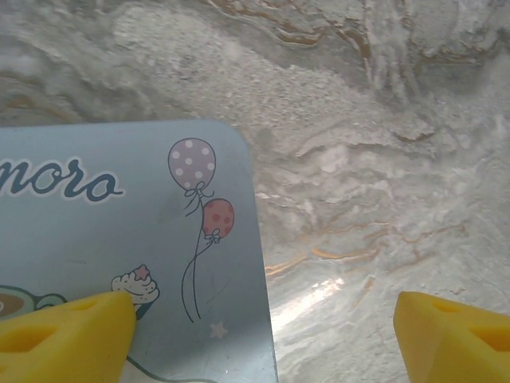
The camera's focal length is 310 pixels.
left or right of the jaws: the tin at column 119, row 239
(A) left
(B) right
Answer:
A
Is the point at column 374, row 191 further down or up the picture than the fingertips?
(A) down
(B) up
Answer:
B
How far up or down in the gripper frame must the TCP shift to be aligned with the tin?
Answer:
Up by 17 mm.
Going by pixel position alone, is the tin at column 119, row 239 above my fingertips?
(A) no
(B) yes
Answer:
B
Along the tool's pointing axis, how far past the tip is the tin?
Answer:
11 mm.
